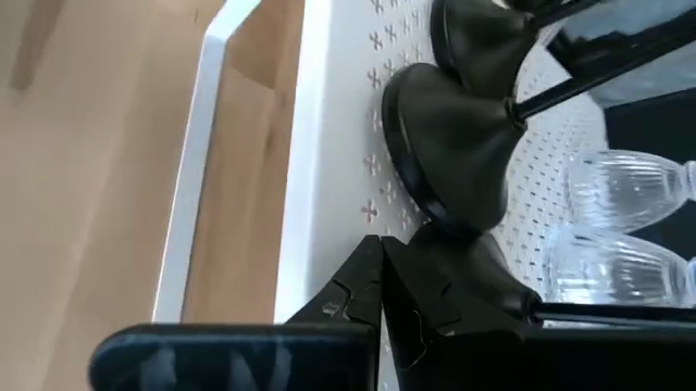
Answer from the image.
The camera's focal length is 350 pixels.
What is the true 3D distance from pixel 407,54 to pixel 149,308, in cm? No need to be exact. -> 20
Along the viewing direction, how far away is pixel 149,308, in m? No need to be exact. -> 0.20
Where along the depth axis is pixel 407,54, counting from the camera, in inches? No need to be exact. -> 6
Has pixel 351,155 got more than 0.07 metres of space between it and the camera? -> Yes
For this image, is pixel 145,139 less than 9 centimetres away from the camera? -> No
